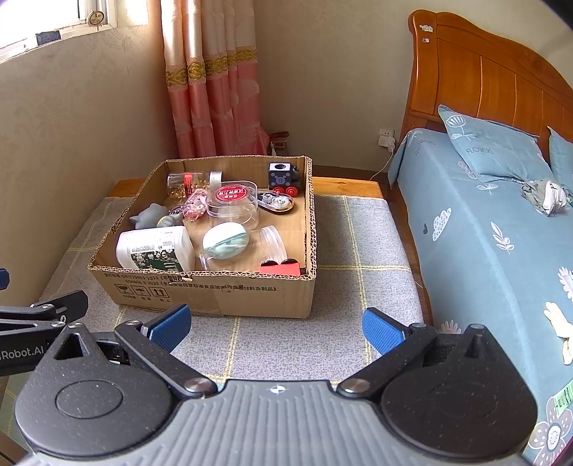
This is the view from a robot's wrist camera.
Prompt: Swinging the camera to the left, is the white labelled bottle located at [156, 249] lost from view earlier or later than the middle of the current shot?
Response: Later.

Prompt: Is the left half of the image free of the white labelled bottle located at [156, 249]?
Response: No.

